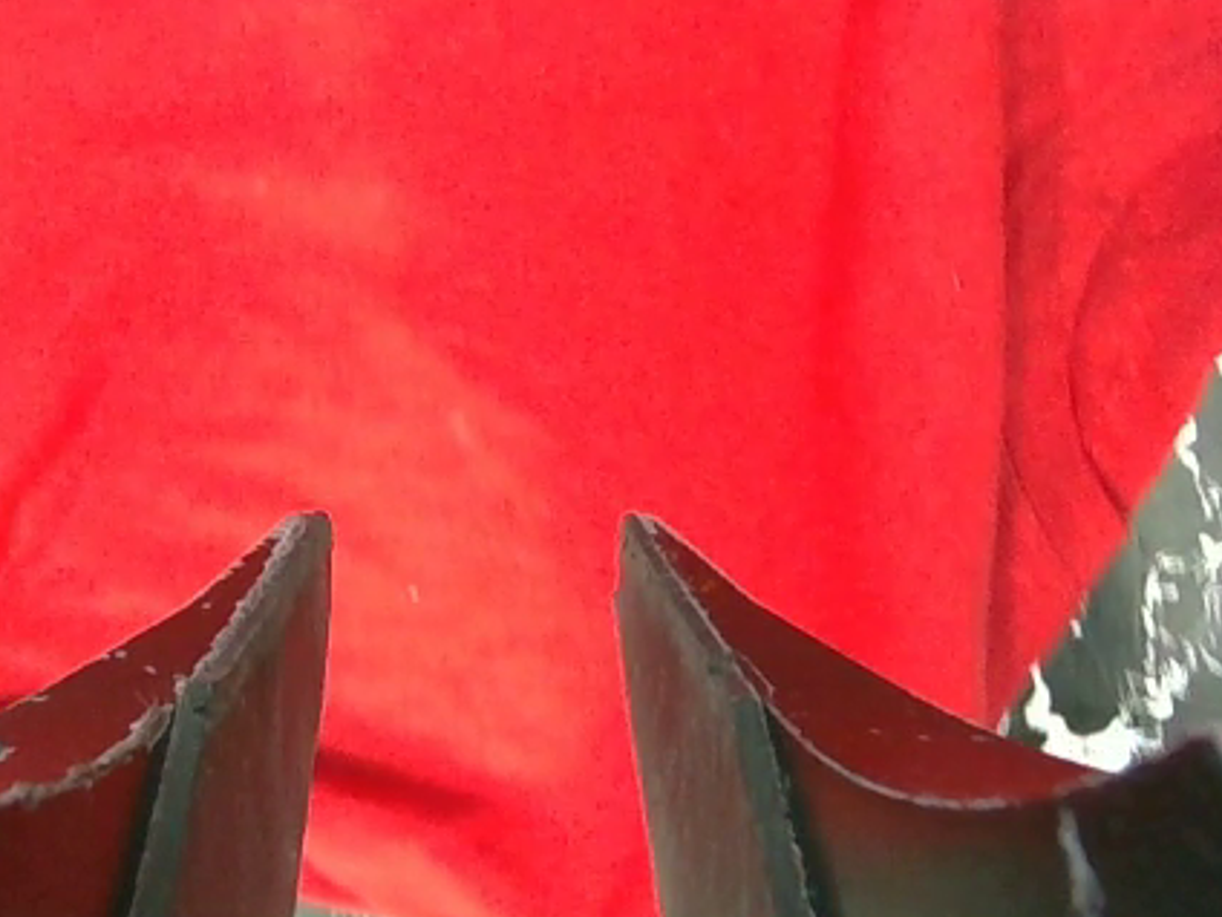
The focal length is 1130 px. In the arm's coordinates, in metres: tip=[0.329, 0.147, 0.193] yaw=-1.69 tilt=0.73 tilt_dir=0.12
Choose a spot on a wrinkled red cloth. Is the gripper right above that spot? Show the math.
Wrinkled red cloth: pixel (134, 125)
Where the gripper would land: (605, 363)
Gap right in the picture ≈ -0.136 m
Gap up in the picture ≈ 0.068 m
Picture right, in the arm's axes = (cos(yaw), sin(yaw)) = (cos(-1.69), sin(-1.69)) = (-0.119, -0.993)
Picture up, in the arm's axes = (-sin(yaw), cos(yaw)) = (0.993, -0.119)
Move = gap right * picture right + gap up * picture up = -0.136 * (-0.119, -0.993) + 0.068 * (0.993, -0.119) = (0.084, 0.127) m
Goal = tip + move = (0.329, 0.147) + (0.084, 0.127) = (0.413, 0.274) m
Length of the move = sqrt(0.084^2 + 0.127^2) = 0.152 m
Lined up (within 0.02 m)? 0.152 >= 0.02, so no
